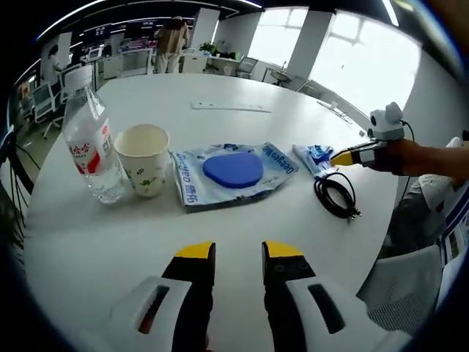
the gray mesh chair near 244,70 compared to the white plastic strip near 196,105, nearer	The white plastic strip.
